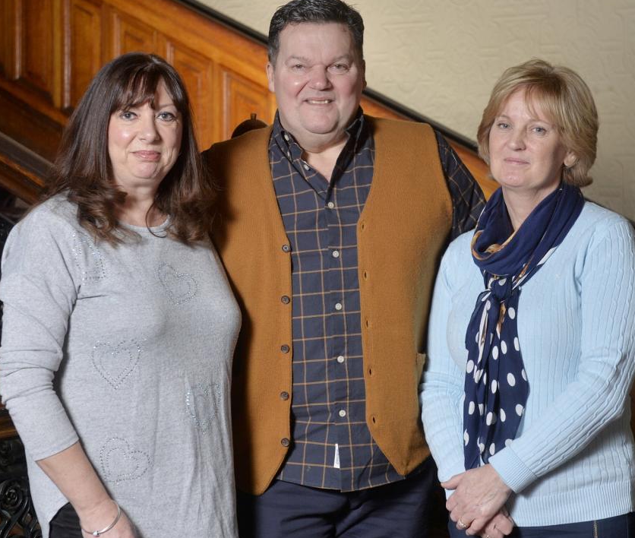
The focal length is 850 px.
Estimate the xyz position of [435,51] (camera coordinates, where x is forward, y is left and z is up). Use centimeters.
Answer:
(361, -50, 93)

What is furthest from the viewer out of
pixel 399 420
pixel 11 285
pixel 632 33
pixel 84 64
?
pixel 84 64

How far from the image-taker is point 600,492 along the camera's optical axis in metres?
1.66

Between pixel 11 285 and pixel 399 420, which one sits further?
pixel 399 420

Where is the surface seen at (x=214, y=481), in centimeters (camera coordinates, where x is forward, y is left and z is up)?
(172, 21, -43)

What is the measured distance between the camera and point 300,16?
201 centimetres

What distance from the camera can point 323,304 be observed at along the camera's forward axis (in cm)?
196

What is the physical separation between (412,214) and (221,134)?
6.04 ft

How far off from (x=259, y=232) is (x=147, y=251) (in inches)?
13.3

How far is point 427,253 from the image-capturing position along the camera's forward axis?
80.9 inches

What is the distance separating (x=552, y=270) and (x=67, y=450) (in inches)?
38.9

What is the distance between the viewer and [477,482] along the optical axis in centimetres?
169

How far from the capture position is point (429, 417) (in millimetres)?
1918

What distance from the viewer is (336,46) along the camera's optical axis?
78.7 inches

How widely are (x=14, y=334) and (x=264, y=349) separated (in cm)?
61

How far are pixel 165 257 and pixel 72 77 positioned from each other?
2617mm

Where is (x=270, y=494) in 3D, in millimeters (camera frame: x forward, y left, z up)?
(1963, 107, -518)

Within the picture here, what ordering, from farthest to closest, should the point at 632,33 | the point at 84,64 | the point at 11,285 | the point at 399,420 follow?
the point at 84,64, the point at 632,33, the point at 399,420, the point at 11,285

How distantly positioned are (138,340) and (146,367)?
2.1 inches

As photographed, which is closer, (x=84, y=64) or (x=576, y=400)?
(x=576, y=400)

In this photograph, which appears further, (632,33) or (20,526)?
(632,33)

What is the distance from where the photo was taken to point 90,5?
396 cm

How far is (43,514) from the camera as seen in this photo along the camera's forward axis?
162cm
